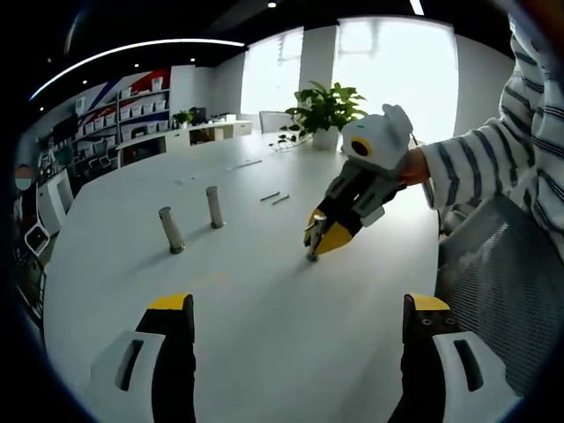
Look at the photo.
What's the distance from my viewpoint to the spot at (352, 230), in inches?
I'd estimate 8.3 in.
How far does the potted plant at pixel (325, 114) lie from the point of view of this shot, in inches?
Depth: 30.6 in.
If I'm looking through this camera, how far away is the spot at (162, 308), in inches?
2.7 in from the camera.
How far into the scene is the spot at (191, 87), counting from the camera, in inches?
Maybe 143.0 in.
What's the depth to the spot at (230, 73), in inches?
I'd estimate 137.9 in.
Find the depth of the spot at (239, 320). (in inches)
Somewhere near 6.2 in.
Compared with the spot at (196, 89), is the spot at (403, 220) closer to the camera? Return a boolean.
true
